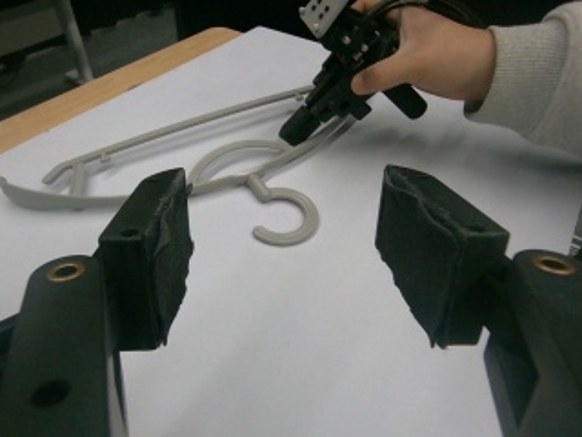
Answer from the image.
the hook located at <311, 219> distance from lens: 0.348 m
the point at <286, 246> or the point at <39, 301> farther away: the point at <286, 246>
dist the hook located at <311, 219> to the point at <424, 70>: 0.162 m
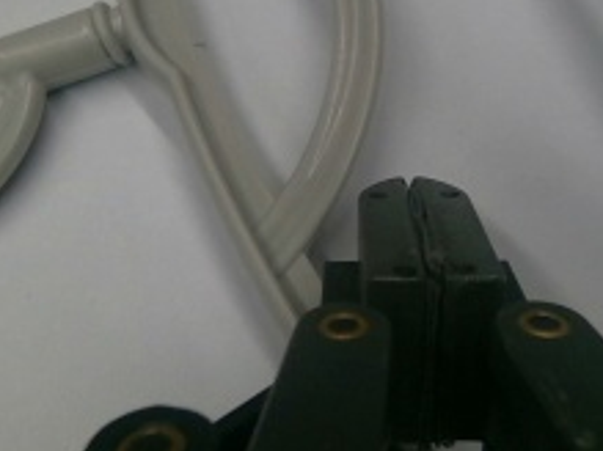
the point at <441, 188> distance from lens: 0.091 m
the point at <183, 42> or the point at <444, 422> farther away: the point at <183, 42>
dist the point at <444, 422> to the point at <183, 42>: 0.088 m
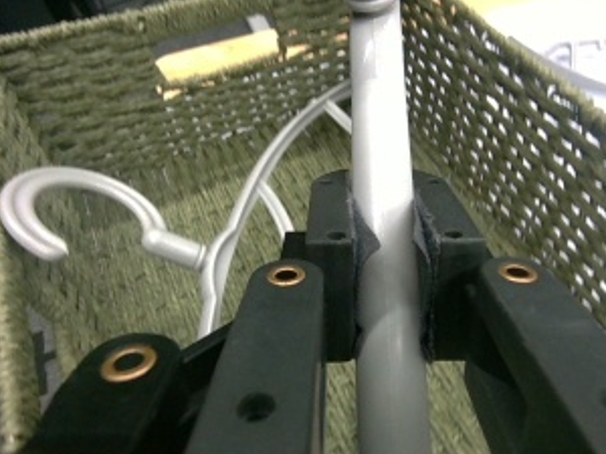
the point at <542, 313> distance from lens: 0.064 m
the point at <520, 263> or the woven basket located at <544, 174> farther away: the woven basket located at <544, 174>
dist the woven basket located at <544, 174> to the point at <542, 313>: 0.196 m
